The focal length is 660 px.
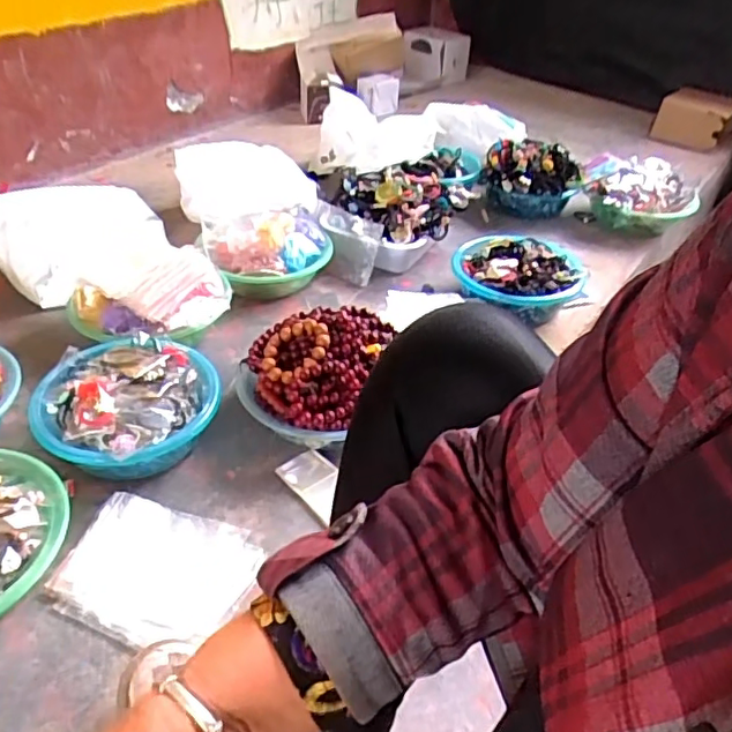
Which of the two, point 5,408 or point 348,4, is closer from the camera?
point 5,408

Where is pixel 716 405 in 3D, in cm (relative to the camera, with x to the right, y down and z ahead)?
(11.9, 1.4, 22.5)

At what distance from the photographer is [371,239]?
3.975 ft

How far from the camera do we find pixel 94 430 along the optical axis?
2.566ft

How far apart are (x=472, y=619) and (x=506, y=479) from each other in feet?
0.255

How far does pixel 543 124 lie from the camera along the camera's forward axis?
2.012 metres

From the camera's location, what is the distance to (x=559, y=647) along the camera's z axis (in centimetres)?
28.5

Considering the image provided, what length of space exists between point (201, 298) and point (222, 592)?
465mm

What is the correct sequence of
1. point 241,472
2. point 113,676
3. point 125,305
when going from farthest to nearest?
point 125,305, point 241,472, point 113,676

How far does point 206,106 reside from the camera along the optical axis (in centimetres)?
183.4

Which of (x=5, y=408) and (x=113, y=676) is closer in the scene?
(x=113, y=676)

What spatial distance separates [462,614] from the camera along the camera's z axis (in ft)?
1.159

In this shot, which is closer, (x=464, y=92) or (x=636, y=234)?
(x=636, y=234)

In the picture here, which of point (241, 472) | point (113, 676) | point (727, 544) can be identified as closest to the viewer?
point (727, 544)

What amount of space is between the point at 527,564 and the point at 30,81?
1530mm

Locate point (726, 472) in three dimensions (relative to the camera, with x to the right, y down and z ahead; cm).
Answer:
(11.6, 3.4, 21.4)

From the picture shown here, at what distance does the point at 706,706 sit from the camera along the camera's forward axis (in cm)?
20.7

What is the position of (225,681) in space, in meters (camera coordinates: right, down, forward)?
(-0.066, 0.149, 0.314)

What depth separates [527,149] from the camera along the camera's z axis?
1400 mm

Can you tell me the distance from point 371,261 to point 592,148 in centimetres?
107.9

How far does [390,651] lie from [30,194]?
120.8 cm

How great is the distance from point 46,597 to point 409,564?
1.701ft

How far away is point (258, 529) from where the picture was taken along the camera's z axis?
2.564 ft
